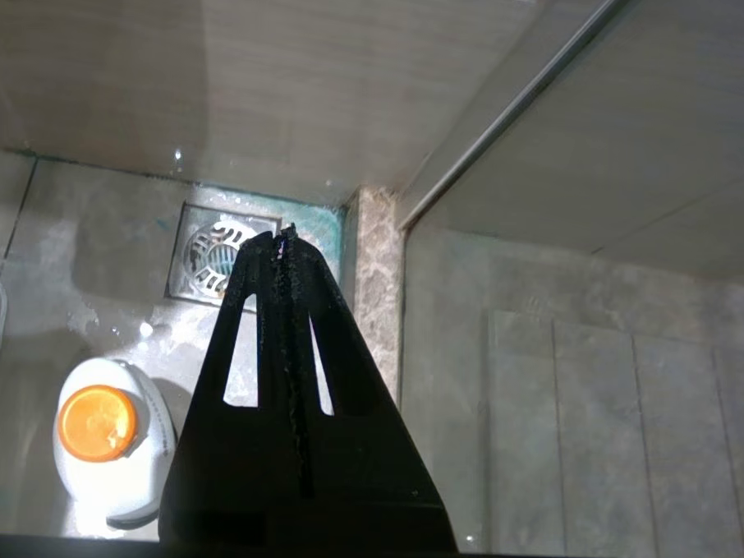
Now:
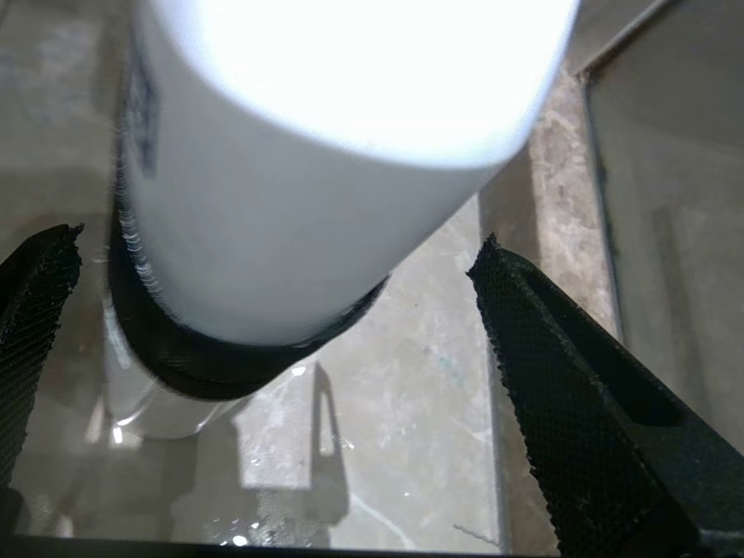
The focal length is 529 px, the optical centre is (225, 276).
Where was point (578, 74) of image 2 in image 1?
[400, 229]
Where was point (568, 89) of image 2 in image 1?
[389, 244]
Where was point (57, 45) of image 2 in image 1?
[49, 242]
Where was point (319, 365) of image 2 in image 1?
hidden
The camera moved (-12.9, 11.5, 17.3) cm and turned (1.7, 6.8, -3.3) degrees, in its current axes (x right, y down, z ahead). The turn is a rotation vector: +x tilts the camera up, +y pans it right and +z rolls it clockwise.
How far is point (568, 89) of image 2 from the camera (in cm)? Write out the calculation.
Match in image 1: (389, 244)
Lens distortion: small
Corrected for the turn = (389, 244) rotated by (-1.7, -6.8, 3.3) degrees = (323, 268)
Shift in x = 323 - 568 = -245 px
Pixels from centre = 323 - 225 = 98 px
Depth = (focal length * move right - pixels from centre * move ahead) / shift = (529 * (-12.9) - 98 * 17.3) / (-245) = (-6824.1 - 1695.4) / (-245) = -8519.5 / (-245) = 34.8 cm
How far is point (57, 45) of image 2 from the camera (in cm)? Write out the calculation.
Match in image 1: (49, 242)
Lens distortion: small
Corrected for the turn = (49, 242) rotated by (-1.7, -6.8, 3.3) degrees = (-22, 244)
Shift in y = 244 - 45 = 199 px
Pixels from centre = 244 - 276 = -32 px
Depth = (focal length * move down - pixels from centre * move ahead) / shift = (529 * 11.5 - (-32) * 17.3) / 199 = (6083.5 - (-553.6)) / 199 = 6637.1 / 199 = 33.4 cm
